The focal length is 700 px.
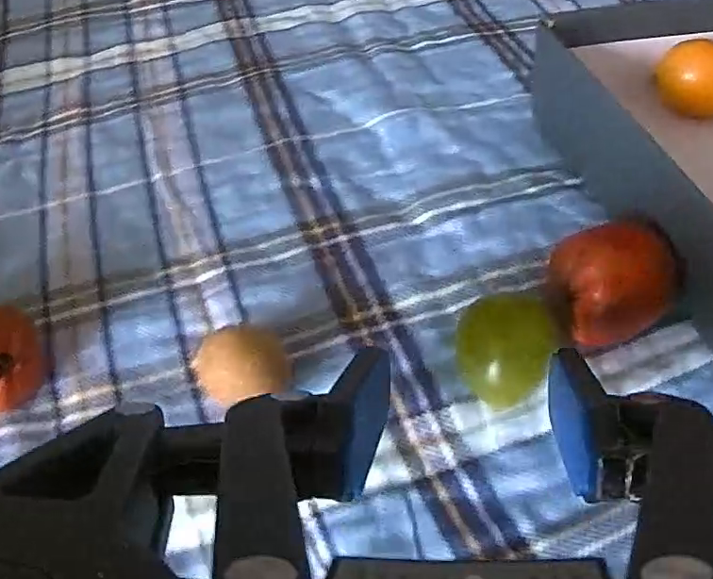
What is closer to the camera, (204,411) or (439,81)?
(204,411)

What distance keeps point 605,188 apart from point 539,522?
0.109 metres

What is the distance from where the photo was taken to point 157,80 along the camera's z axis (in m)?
0.285

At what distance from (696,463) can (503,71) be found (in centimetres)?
22.7

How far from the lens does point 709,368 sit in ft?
0.591

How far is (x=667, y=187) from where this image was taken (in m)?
0.175

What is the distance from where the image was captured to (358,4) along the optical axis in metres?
0.317

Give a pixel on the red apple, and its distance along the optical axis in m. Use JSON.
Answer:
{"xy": [611, 281], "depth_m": 0.175}

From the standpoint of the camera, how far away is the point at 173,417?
0.605 ft

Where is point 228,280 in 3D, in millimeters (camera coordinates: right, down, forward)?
(-39, -2, 213)

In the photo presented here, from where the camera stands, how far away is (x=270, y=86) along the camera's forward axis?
0.907 feet

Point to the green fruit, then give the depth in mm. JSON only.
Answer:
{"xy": [505, 347], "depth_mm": 170}

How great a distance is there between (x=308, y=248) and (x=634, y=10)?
151mm

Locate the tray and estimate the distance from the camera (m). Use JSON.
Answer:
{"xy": [638, 166], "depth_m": 0.188}

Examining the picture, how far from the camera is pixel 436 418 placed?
18.0 cm

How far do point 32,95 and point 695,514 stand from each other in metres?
0.303

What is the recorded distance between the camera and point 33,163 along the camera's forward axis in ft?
0.838

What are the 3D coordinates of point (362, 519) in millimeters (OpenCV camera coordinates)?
(0, 55, 164)

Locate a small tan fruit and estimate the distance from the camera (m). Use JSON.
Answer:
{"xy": [241, 361], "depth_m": 0.175}

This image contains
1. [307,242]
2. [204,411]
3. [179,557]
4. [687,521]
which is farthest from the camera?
[307,242]

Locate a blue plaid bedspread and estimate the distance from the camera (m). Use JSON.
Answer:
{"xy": [171, 138], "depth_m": 0.259}

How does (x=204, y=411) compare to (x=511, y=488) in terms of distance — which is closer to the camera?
(x=511, y=488)
